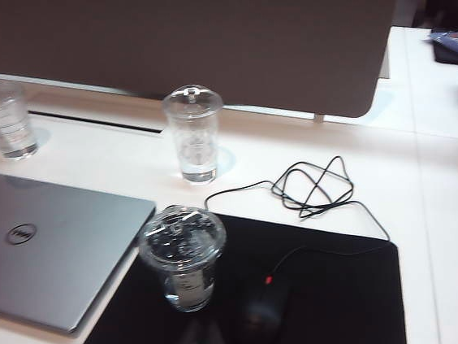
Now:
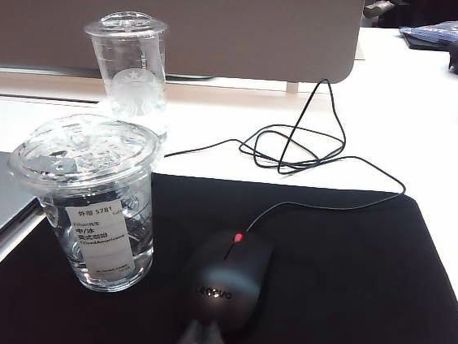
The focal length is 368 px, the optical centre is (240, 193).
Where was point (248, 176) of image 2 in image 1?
[277, 217]
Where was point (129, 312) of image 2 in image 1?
[202, 326]
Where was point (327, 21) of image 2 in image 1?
[350, 73]
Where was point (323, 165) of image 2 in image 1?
[334, 208]
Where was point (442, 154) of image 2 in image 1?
[430, 201]
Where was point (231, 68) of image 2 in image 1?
[267, 102]
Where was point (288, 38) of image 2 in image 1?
[317, 83]
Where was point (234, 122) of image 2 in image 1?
[268, 158]
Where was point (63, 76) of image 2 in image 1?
[128, 96]
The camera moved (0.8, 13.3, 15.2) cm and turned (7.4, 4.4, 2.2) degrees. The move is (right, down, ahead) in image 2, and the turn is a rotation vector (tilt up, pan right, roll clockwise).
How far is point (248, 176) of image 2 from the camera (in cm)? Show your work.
Same point in image 1: (277, 217)
Lens distortion: small
Corrected for the turn = (277, 217) rotated by (-7.4, -4.4, -2.2) degrees = (251, 264)
Parallax in y = 264 - 176 = 88 px
Pixels from centre = 264 - 193 = 71 px
Depth = (focal length · move down - pixels from centre · move ahead) / parallax = (368 · 13.3 - 71 · 15.2) / 88 = (4894.4 - 1079.2) / 88 = 3815.2 / 88 = 43.4 cm
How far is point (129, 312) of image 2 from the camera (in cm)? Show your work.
Same point in image 1: (202, 326)
Lens distortion: small
Corrected for the turn = (202, 326) rotated by (-7.4, -4.4, -2.2) degrees = (176, 387)
Parallax in y = 387 - 312 = 75 px
Pixels from centre = 387 - 193 = 194 px
Depth = (focal length · move down - pixels from centre · move ahead) / parallax = (368 · 13.3 - 194 · 15.2) / 75 = (4894.4 - 2948.8) / 75 = 1945.6 / 75 = 25.9 cm
